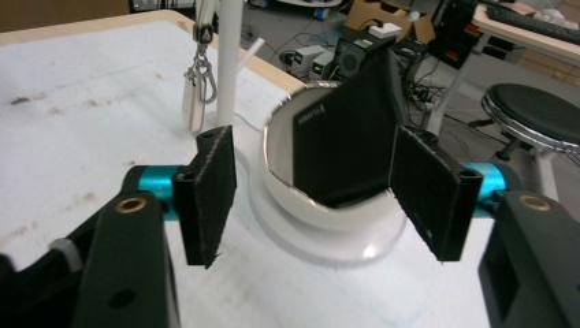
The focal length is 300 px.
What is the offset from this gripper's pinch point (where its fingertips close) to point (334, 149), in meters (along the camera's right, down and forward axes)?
(0.026, -0.017, 0.118)

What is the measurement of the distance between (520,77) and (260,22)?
1.83m

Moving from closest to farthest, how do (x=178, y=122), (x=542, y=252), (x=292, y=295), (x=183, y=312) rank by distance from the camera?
(x=542, y=252) → (x=183, y=312) → (x=292, y=295) → (x=178, y=122)

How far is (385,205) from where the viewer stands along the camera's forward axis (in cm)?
21.7

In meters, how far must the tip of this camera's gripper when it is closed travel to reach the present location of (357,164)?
0.10

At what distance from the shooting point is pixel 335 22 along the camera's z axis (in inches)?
107.48

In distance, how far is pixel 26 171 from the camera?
273mm

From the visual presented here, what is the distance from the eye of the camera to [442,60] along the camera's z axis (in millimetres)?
2535

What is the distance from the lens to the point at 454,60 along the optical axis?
2.45 m

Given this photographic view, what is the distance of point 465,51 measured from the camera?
7.721 ft

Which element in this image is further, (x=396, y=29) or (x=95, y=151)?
(x=396, y=29)

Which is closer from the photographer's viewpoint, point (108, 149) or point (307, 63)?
point (108, 149)

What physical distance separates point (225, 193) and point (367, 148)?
0.425 feet

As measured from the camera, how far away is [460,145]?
5.366ft

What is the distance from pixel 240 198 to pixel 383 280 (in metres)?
0.15

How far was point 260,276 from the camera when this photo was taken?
0.24m

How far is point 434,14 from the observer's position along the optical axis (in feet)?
8.21

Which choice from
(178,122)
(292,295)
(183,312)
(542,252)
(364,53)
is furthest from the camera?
(364,53)

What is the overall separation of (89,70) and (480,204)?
48.1 cm

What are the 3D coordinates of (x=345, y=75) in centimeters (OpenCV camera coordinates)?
(29.3, -46.2, 156.2)

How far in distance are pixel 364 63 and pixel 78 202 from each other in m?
1.48

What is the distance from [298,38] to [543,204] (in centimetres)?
244.2

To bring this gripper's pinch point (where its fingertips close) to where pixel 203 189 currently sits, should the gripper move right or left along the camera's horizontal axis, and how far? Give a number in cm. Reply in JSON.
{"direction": "left", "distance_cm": 3.2}

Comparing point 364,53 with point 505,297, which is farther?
point 364,53

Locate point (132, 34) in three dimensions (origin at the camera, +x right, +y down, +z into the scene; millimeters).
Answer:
(-267, -218, 500)

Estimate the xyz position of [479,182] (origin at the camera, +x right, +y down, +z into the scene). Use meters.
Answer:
(0.047, 0.005, 0.073)

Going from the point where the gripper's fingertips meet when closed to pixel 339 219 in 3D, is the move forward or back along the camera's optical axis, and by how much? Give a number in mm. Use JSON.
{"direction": "forward", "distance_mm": 109}
